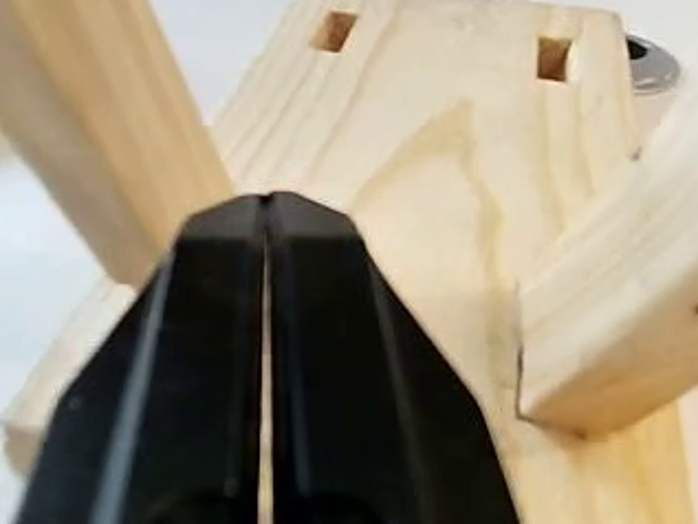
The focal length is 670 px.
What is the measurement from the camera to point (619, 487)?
124 millimetres

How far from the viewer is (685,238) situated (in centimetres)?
9.9

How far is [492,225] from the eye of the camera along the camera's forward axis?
167mm

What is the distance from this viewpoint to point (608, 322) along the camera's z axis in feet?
0.356

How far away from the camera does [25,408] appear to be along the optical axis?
5.15 inches

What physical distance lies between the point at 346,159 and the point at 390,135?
1.9 centimetres

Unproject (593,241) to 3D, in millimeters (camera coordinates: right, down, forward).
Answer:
(39, -4, 117)

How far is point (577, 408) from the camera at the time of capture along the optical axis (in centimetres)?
12.1

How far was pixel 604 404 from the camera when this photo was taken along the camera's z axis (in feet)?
0.390

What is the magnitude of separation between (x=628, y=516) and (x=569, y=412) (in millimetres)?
18

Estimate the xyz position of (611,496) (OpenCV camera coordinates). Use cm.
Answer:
(4.2, 3.8, 12.3)

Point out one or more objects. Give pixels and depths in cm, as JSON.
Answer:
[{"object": "seat board", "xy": [481, 183], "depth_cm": 18.0}]

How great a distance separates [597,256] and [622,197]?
10 mm

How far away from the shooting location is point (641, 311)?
0.339ft

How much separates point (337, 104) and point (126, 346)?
152mm
